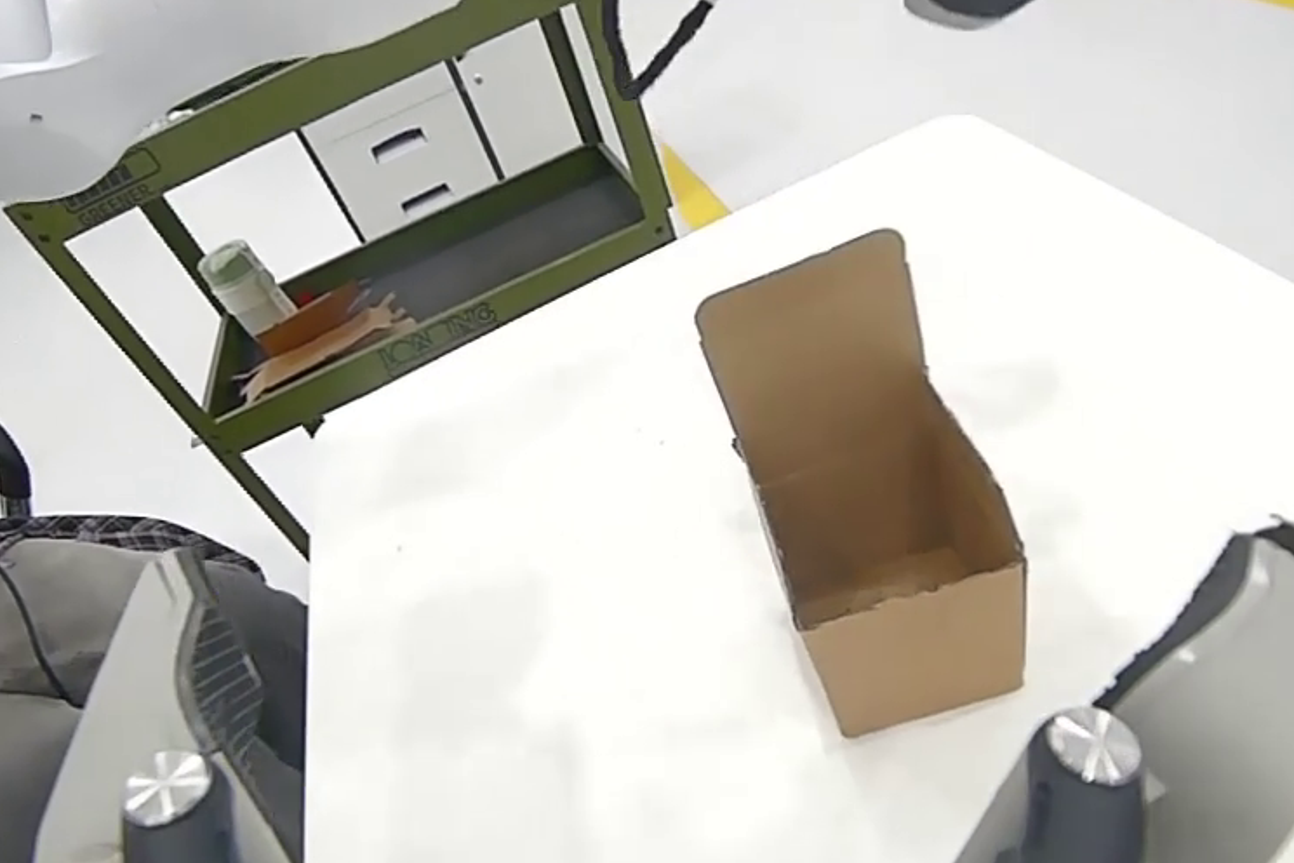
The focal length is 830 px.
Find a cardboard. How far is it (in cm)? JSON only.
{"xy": [896, 548], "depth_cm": 39.6}
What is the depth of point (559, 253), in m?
1.082
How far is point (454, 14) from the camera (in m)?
0.816
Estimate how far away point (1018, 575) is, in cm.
29.8
